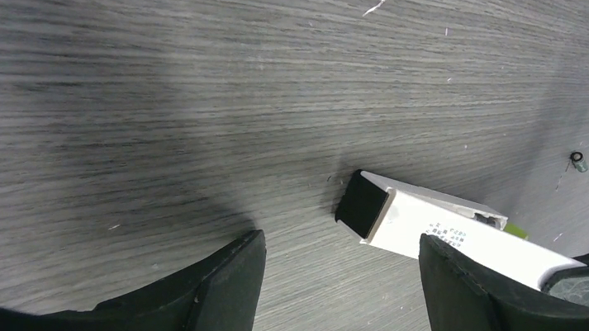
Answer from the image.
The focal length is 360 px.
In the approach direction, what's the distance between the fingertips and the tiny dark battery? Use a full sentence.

Only counting the approach direction, the tiny dark battery is forward of the fingertip plane by 0.174 metres.

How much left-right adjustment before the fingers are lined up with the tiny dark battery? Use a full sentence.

The lateral offset of the tiny dark battery from the gripper fingertips is 0.234 metres to the right.

